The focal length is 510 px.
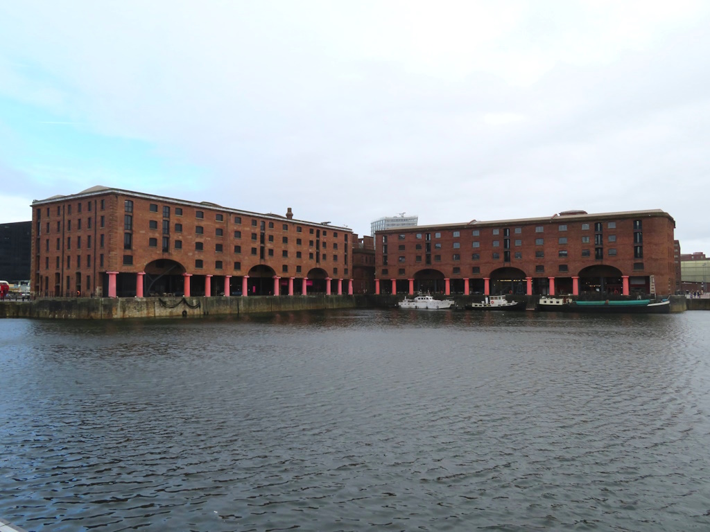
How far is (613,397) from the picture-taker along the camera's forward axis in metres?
20.9

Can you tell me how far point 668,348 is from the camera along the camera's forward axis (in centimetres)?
3719

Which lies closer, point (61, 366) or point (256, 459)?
point (256, 459)

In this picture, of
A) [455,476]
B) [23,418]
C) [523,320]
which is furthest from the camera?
[523,320]

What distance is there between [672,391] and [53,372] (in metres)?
29.5

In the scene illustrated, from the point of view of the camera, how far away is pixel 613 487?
11.8 metres

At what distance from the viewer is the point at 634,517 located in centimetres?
1037

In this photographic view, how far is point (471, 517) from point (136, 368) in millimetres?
22100

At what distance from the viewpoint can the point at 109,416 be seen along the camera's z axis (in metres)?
17.7

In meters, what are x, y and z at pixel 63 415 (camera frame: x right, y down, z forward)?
(-10.09, 5.19, 17.72)

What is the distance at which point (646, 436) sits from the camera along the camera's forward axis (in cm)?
1555

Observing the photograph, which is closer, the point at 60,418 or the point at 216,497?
the point at 216,497

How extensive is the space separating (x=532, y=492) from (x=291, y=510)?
5.39m

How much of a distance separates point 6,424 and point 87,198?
65822 millimetres

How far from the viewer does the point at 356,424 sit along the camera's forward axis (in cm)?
1677

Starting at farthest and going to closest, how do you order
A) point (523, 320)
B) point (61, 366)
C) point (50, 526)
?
point (523, 320) → point (61, 366) → point (50, 526)

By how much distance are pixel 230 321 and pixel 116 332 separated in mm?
19856

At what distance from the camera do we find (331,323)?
6303 cm

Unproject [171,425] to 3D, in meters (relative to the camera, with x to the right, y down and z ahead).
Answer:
(-5.96, 5.19, 16.64)

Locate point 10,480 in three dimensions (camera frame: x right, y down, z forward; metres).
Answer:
(-8.08, 5.03, 12.02)

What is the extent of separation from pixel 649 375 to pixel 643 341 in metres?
19.1

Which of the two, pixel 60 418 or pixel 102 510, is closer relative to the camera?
pixel 102 510

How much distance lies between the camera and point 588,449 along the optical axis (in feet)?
47.3
